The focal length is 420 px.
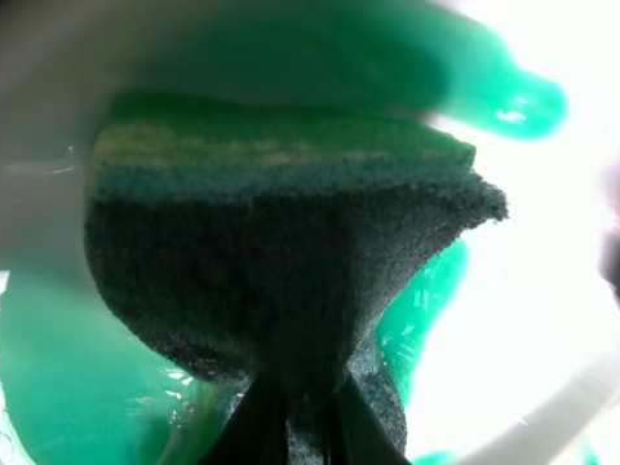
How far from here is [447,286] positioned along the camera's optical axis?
114 millimetres

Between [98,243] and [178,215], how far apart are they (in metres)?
0.015

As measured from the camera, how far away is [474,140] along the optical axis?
9.5 cm

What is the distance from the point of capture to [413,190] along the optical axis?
0.274ft

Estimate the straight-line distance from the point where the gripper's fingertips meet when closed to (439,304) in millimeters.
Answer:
46

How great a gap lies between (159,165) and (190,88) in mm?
15

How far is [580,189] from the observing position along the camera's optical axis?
112 mm

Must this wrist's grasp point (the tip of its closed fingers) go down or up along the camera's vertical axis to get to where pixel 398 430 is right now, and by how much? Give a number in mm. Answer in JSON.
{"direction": "down", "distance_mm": 18}

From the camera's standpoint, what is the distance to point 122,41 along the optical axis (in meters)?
0.066

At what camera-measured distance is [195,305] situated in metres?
0.081

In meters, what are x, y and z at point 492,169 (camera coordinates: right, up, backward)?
(0.043, 0.015, -0.100)

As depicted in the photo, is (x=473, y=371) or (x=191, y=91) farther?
(x=473, y=371)

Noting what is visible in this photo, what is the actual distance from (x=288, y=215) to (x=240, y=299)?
0.061 ft

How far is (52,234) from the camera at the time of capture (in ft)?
0.253

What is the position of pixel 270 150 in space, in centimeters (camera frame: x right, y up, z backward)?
(-0.7, 1.5, -7.7)

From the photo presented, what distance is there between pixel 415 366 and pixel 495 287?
0.106 feet

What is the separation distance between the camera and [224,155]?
75 millimetres

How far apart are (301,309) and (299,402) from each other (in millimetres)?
18

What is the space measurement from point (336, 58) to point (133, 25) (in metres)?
0.035

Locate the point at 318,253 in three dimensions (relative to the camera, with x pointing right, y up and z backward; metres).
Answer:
(0.002, -0.004, -0.080)

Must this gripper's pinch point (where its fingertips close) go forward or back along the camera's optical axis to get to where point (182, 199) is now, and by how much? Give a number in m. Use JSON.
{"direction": "back", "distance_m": 0.021}

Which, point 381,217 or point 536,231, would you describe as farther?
point 536,231

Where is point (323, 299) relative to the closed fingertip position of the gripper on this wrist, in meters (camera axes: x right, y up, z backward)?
(0.005, 0.021, 0.014)

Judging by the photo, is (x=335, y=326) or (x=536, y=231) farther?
(x=536, y=231)

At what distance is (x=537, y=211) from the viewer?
0.365ft
